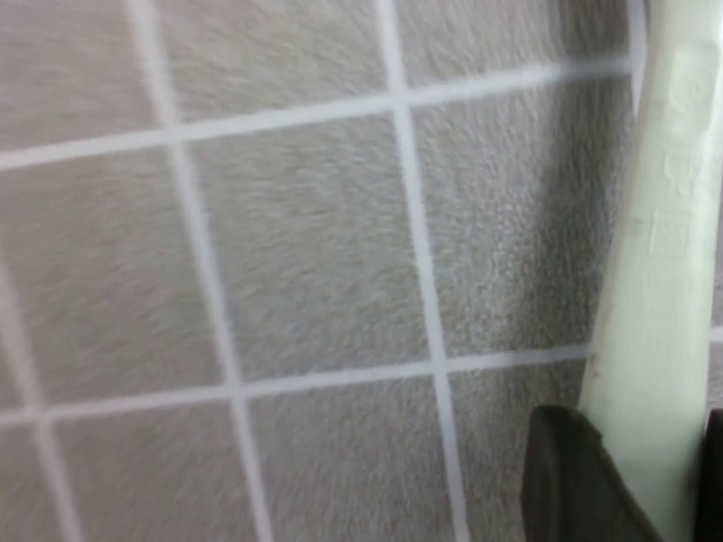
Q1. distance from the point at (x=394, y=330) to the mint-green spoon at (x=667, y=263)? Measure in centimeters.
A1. 5.0

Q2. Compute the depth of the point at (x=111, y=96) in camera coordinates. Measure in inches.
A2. 5.0

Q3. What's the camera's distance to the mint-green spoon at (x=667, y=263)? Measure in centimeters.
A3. 10.6

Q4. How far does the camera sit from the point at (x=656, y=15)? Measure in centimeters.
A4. 10.8

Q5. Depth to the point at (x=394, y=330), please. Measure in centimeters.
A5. 13.4

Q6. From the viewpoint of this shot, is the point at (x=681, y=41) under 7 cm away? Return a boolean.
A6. false

